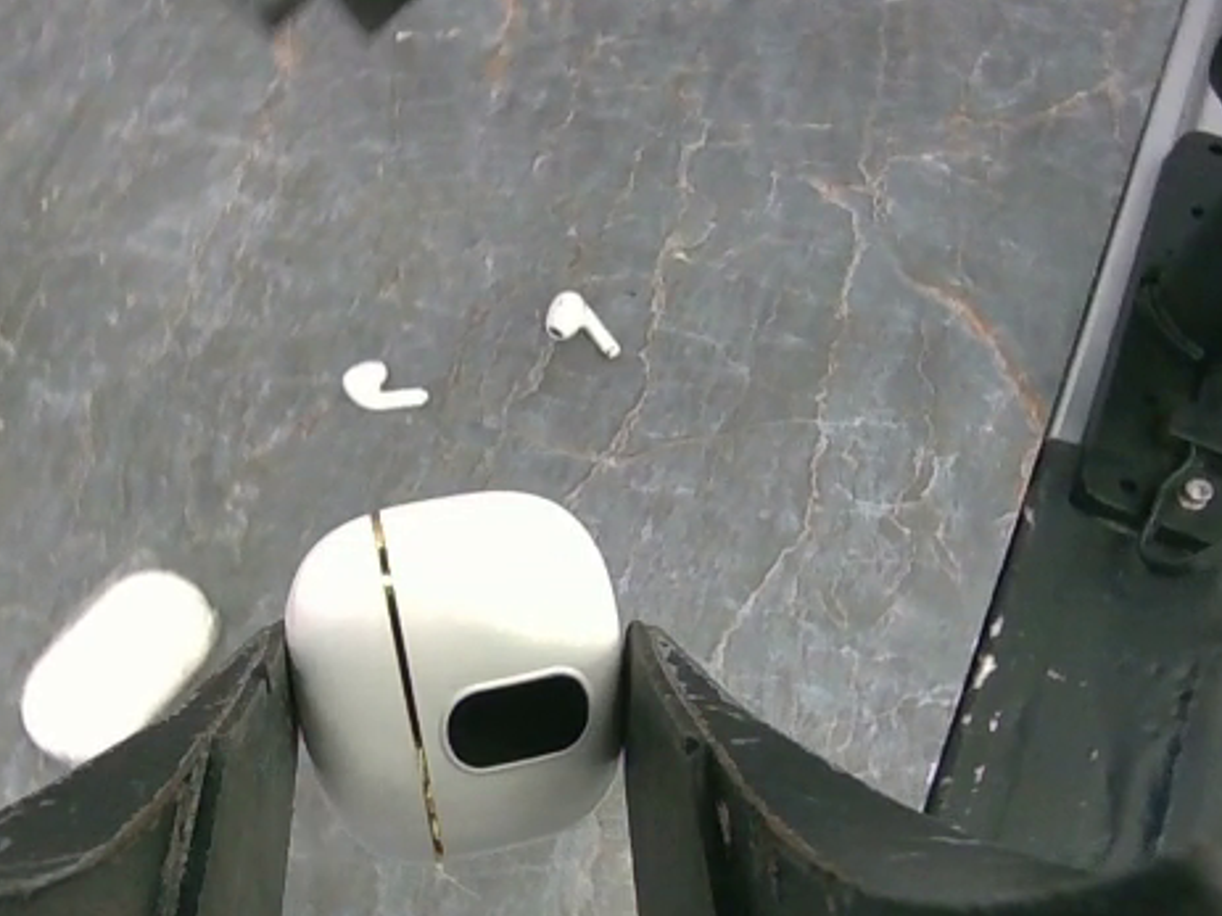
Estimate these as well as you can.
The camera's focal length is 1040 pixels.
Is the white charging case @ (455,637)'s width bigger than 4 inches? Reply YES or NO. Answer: NO.
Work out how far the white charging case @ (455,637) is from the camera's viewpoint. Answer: About 12.9 centimetres.
